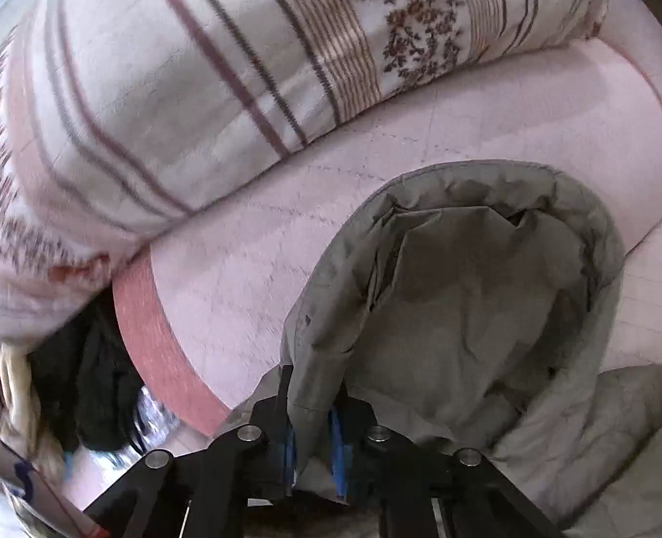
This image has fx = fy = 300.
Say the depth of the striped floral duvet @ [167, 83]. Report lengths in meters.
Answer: 0.131 meters.
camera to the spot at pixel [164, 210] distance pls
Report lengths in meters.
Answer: 0.199 meters.
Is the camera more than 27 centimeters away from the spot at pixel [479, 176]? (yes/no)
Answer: No.
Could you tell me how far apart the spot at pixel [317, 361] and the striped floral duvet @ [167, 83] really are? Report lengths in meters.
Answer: 0.172 meters.
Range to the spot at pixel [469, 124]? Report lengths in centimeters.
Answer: 19.3 centimeters.
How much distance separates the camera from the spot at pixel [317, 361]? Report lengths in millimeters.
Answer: 88 millimeters.
